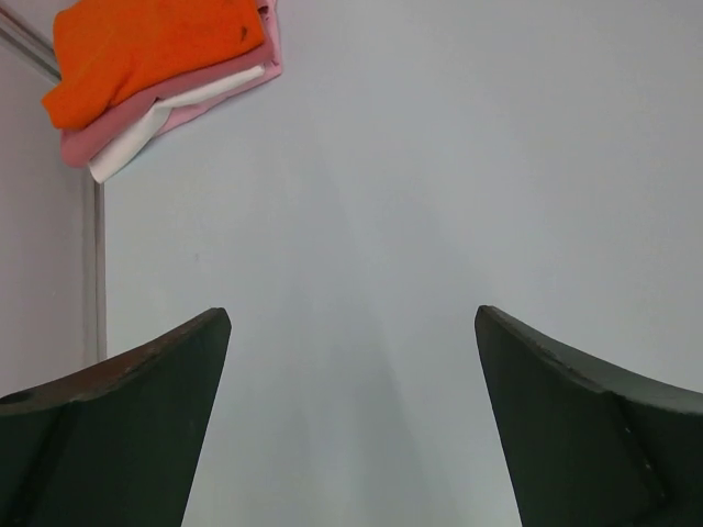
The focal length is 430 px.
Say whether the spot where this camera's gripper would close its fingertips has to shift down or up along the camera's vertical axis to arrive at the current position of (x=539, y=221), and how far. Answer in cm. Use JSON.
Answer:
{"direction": "up", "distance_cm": 4.5}

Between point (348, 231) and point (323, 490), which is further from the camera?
point (348, 231)

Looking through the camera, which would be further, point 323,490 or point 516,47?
point 516,47

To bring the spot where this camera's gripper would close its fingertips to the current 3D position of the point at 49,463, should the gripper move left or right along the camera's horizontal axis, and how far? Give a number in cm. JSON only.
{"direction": "left", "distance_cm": 4.4}

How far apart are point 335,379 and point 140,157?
1.084ft

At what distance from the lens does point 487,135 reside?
1.095 feet

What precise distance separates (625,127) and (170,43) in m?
0.385

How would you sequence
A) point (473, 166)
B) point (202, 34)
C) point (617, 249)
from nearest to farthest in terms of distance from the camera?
point (617, 249) → point (473, 166) → point (202, 34)

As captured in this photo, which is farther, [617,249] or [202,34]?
[202,34]

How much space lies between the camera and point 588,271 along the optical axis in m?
0.279

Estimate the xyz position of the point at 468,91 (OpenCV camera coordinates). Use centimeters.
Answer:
(9.1, -13.9, 35.1)

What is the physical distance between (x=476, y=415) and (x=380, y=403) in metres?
0.064

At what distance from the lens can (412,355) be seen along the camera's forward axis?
29.7cm

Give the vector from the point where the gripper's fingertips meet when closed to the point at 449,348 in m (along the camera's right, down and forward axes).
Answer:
(0.065, 0.043, 0.141)

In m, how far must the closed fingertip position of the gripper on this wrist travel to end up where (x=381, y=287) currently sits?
0.174

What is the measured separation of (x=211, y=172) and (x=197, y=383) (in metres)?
0.337

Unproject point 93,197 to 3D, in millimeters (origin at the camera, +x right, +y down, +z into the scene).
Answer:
(-307, -72, 490)

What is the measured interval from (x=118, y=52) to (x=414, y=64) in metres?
0.278

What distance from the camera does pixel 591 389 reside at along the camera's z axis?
77mm

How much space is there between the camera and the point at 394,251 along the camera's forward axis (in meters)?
0.328

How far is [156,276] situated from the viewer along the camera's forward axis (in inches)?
15.62

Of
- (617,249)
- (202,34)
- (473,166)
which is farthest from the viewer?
(202,34)

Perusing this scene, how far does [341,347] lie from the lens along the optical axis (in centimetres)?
31.6

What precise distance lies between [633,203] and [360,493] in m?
0.265

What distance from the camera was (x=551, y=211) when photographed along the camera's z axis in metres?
0.299

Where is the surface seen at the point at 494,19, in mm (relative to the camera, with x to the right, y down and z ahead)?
(117, -206, 363)

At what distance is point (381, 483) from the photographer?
10.86 inches
